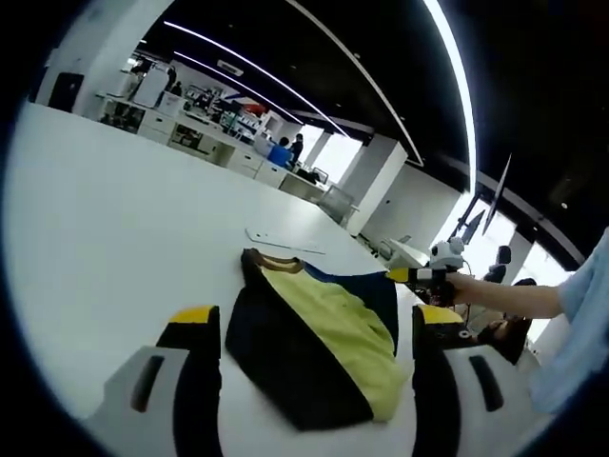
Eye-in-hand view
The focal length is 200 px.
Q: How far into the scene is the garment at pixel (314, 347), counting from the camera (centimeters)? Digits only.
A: 24.1
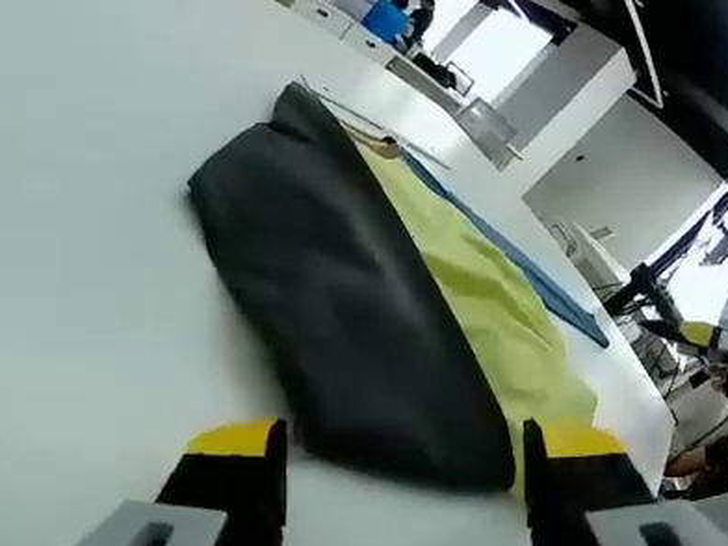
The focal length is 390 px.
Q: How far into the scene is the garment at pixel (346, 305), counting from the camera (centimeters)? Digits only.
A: 17.7
